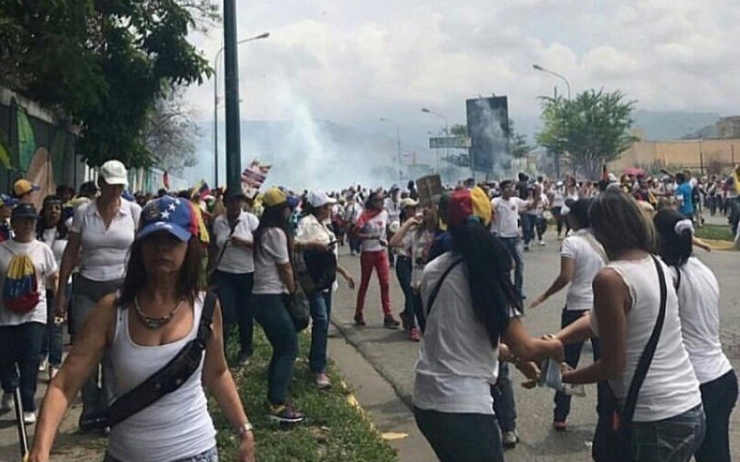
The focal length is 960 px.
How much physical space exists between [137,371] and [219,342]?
1.19 feet

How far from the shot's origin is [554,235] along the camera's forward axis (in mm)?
28797

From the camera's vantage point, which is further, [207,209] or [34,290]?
[207,209]

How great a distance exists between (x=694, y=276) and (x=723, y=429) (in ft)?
2.27

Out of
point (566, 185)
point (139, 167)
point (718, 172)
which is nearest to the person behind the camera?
point (139, 167)

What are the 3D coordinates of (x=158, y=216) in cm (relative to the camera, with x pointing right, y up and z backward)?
(-70, 5, -319)

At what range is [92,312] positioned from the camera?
10.5 feet

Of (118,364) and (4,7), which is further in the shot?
(4,7)

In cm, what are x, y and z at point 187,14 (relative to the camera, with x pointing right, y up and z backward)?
(-328, 389, -1717)

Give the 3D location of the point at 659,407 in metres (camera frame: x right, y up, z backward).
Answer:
(1.07, -0.65, -3.52)

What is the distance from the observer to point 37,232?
367 inches

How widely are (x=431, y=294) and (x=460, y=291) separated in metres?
0.14

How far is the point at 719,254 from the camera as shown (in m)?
19.8

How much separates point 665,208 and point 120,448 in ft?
9.71

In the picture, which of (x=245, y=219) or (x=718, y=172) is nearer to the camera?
(x=245, y=219)

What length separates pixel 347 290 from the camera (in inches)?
656

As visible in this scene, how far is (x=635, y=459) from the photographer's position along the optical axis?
139 inches

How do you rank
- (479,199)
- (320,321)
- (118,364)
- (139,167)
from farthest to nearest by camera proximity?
1. (139,167)
2. (320,321)
3. (479,199)
4. (118,364)

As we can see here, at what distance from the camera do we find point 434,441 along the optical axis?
3.73 m

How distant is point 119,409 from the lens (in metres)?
3.14

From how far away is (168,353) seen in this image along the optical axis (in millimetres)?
3145

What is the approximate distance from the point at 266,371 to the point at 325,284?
3.35 feet

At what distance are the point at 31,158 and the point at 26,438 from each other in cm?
1034
